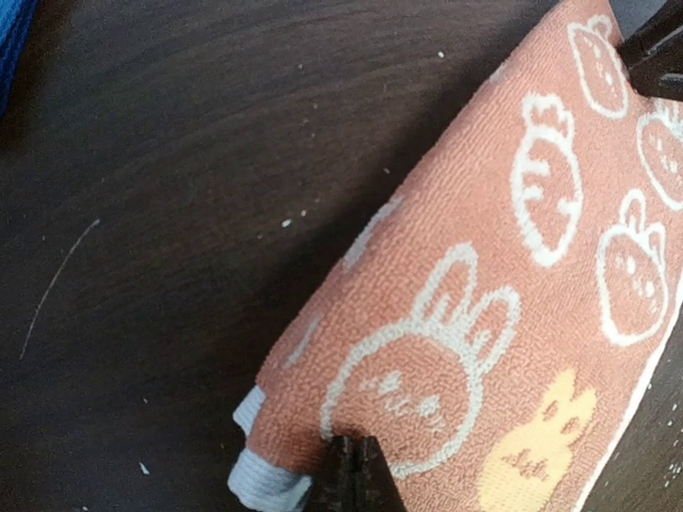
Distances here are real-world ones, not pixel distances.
The straight-line distance between the spot at (396, 274) and the spot at (435, 465) is 2.2 inches.
The straight-line distance between the spot at (136, 105) and the spot at (555, 356) is 6.1 inches.
The straight-line distance between the spot at (82, 390) and the spot at (58, 166) is 2.8 inches.
As for the spot at (614, 184) and the spot at (435, 465), the farther away is the spot at (614, 184).
The spot at (396, 274) has a depth from the camera of 3.4 inches.
The distance from the camera to the spot at (58, 166) comes out to 3.3 inches.
